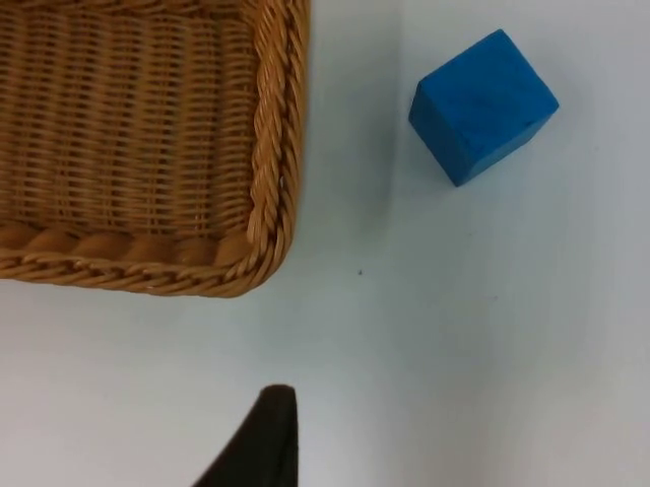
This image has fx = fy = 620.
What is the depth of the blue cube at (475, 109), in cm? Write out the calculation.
Real size ≈ 6.7 cm
Edges: (424, 143), (533, 71)
Apparent size = √((533 − 424)² + (143 − 71)²) = 131 px
Depth = focal length × real size ÷ apparent size = 620 × 6.7 ÷ 131 = 31.7 cm
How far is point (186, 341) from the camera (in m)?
0.340
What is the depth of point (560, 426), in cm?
32.9
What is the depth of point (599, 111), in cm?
35.1
